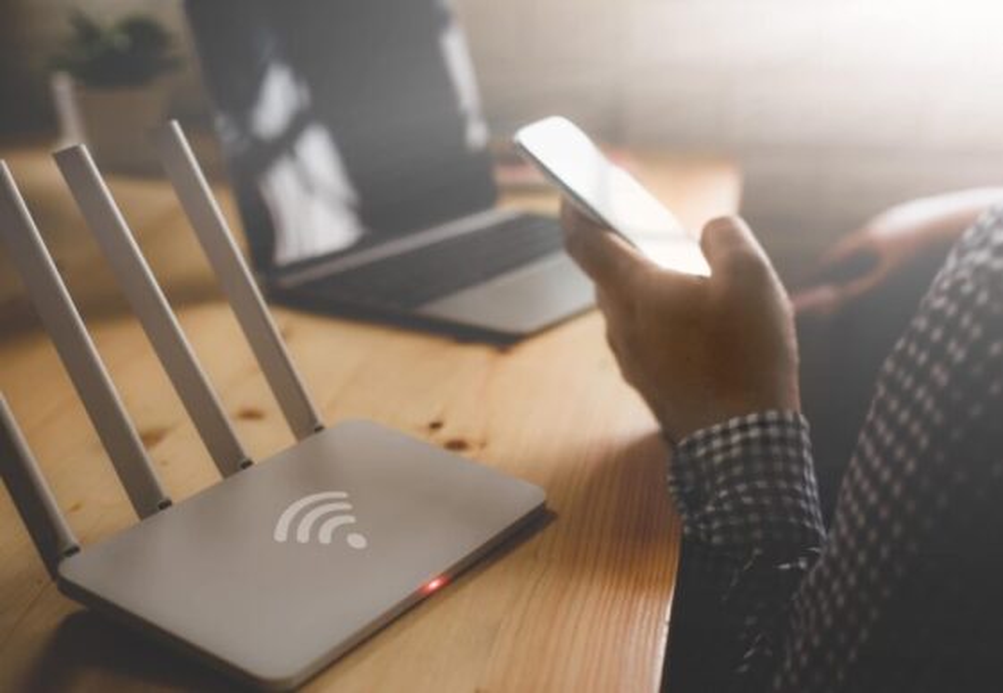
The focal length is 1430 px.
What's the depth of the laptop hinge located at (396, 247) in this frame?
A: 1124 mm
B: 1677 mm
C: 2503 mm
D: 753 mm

A: 1124 mm

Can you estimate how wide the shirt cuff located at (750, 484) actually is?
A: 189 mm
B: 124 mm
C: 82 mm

C: 82 mm

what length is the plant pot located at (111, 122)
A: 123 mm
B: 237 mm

A: 123 mm

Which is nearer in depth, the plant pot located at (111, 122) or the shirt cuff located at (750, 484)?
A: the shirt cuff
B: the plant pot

A: the shirt cuff

